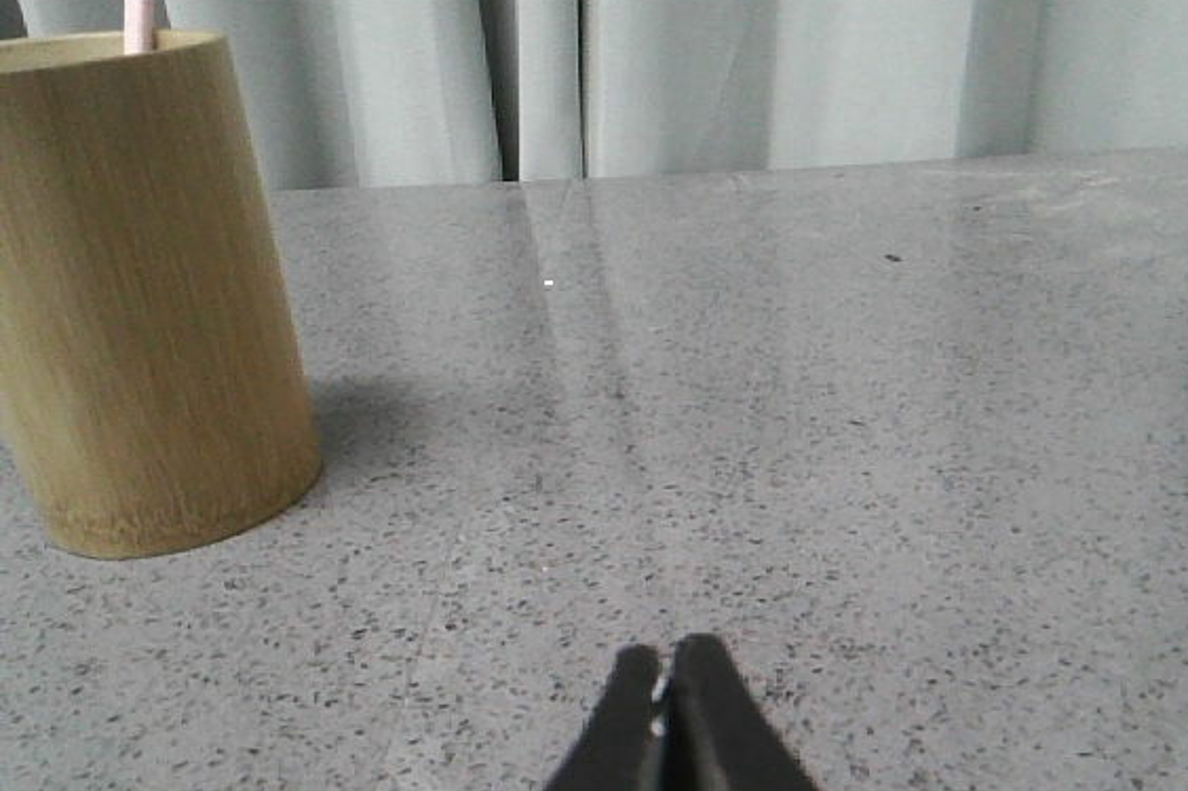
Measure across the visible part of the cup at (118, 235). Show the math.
Real size ≈ 14.8 cm
Edge pixels: (78, 33), (181, 546)
Size in pixels = √((181 - 78)² + (546 - 33)²) = 523 px
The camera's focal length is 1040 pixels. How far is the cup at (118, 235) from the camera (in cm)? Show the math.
Depth = focal length · real size / size in pixels = 1040 · 14.8 / 523 = 29.4 cm
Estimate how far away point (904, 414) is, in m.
0.34
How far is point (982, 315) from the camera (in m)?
0.42
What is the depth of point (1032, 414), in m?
0.34
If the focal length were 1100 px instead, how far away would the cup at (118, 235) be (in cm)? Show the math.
Depth = focal length · real size / size in pixels = 1100 · 14.8 / 523 = 31.1 cm
